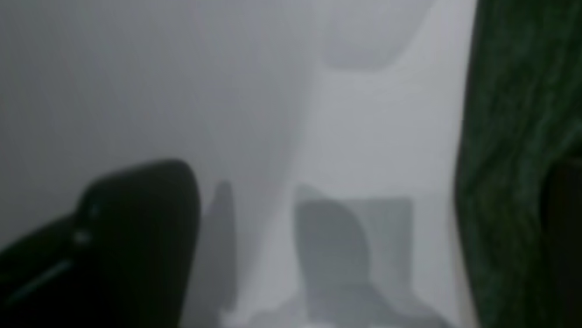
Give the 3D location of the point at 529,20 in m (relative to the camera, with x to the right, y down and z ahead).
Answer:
(0.056, -0.034, 0.108)

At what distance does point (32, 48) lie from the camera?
19.9cm

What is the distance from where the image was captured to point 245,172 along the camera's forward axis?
159mm

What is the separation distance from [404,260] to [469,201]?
0.03 meters

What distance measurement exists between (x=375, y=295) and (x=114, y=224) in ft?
0.29

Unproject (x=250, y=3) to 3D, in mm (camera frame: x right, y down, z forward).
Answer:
(-10, -46, 147)

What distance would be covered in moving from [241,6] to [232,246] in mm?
76

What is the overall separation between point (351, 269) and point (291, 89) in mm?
57

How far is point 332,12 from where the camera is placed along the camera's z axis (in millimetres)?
134

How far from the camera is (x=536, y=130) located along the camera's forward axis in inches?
4.24

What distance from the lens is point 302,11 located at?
139mm

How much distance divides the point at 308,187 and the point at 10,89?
132 mm

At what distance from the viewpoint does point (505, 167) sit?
0.11 metres

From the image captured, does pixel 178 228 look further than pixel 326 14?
No

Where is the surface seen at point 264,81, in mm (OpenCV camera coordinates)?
(-7, -24, 149)

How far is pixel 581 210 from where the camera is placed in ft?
0.23

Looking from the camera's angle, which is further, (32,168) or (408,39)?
(32,168)

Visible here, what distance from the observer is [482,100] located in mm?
115

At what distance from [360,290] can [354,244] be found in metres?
0.01

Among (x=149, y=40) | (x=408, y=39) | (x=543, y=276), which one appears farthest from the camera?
(x=149, y=40)

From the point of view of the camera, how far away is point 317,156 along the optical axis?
5.67 inches

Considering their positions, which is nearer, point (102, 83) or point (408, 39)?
point (408, 39)

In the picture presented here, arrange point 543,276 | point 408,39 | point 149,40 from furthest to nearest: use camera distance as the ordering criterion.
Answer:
point 149,40
point 408,39
point 543,276
